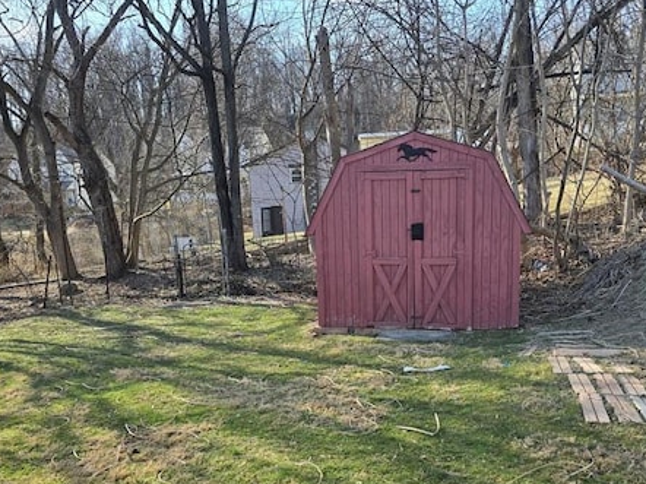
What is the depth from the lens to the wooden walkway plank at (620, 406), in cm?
473.8
